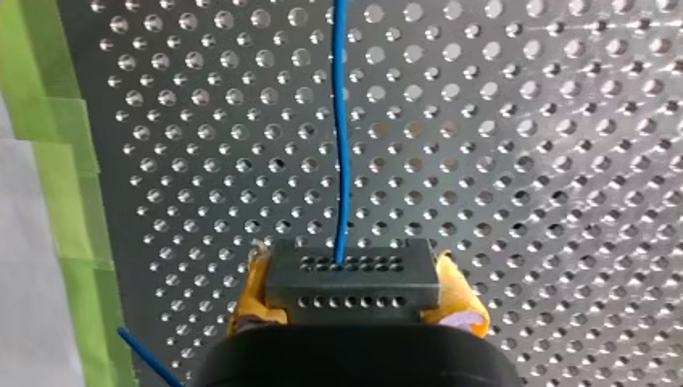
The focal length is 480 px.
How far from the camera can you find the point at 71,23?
26.9cm

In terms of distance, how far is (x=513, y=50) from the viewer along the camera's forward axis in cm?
24.8

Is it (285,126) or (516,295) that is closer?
(285,126)

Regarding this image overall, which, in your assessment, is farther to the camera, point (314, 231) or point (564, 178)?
point (314, 231)

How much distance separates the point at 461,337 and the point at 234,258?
0.814 feet

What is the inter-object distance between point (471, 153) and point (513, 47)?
0.058 metres

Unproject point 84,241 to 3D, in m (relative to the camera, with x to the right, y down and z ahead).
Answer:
(-0.171, 0.022, 0.322)

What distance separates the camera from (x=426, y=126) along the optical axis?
26.8 cm

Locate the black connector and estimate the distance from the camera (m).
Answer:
(351, 271), 0.122 m

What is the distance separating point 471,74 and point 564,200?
9.0 cm

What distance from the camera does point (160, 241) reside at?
31.6cm

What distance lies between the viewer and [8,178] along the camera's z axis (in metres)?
0.313

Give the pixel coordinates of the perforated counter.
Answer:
(564, 162)

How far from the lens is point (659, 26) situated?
0.237 metres

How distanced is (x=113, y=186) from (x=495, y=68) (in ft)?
0.775

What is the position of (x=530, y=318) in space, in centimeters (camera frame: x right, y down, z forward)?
(11.8, 7.0, 30.6)

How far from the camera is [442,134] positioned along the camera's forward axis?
0.269 meters

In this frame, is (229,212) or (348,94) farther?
(229,212)

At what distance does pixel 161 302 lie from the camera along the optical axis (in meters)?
0.335
